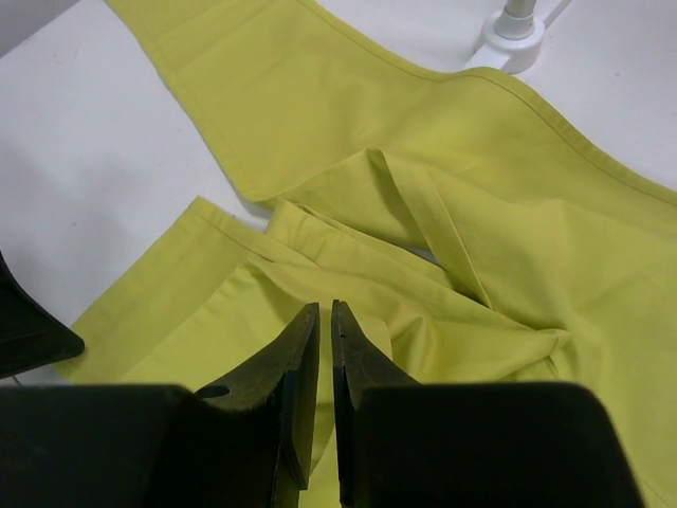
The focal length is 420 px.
[request] From the surface at (618, 386), how far is the surface at (444, 318)?
[reply] ~10.8 cm.
[request] Checking: how far is the surface at (180, 54) from the surface at (268, 120)?
[reply] ~17.1 cm.
[request] Answer this for the image: the surface at (618, 386) closer to the camera than the surface at (180, 54)? Reply YES or NO.
[reply] YES.
[request] Guess how far the surface at (72, 235) is from the lens.
[reply] ~39.2 cm.
[request] Where along the depth axis is the surface at (224, 87), counting from the camera?
[reply] ~44.7 cm.
[request] distance camera the surface at (596, 207)
[reply] ~30.9 cm.
